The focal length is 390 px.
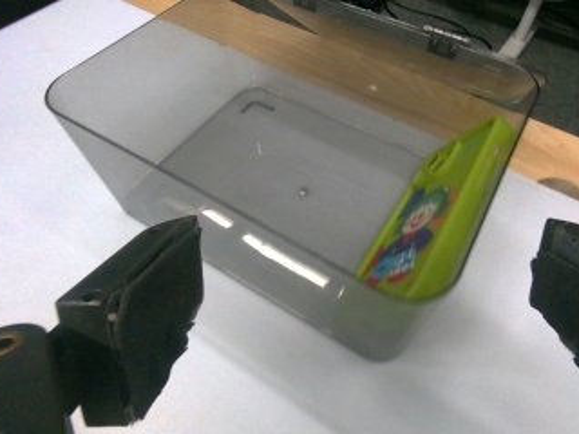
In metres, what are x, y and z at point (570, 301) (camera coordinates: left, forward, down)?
(-0.057, 0.074, 0.017)

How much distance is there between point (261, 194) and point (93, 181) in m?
0.130

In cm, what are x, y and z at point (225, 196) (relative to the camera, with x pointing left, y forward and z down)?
(4.7, 29.8, -1.5)

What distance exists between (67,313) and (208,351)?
0.607 ft

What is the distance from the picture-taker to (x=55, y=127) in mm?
350

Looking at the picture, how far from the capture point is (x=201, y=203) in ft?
0.621

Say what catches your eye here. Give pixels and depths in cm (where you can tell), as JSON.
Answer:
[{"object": "green card box", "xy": [433, 226], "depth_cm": 20.1}, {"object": "bin", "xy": [214, 190]}]

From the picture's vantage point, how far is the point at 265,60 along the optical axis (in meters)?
0.346

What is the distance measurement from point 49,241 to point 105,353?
259 millimetres

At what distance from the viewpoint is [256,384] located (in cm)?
22.3

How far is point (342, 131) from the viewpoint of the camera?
0.330 m

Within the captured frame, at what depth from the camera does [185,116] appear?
32.2cm

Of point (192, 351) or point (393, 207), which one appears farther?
point (393, 207)

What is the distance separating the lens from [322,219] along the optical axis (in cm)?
28.2

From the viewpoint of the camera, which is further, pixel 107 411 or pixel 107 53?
pixel 107 53

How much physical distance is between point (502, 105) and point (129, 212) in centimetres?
26.0

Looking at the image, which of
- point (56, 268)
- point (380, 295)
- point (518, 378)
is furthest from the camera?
point (56, 268)

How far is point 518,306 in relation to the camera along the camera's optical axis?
0.236 m
